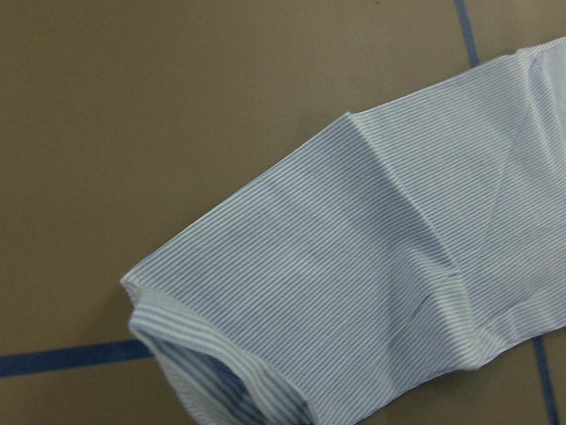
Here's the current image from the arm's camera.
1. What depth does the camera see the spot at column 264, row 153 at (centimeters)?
~28.2 cm
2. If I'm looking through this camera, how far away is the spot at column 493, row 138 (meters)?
~0.346 m
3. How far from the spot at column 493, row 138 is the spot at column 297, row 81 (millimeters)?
~165 mm
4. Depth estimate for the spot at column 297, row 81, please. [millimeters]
~305 mm
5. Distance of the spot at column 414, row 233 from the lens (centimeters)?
~30.0 cm
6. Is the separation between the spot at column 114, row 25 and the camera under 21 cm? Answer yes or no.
no
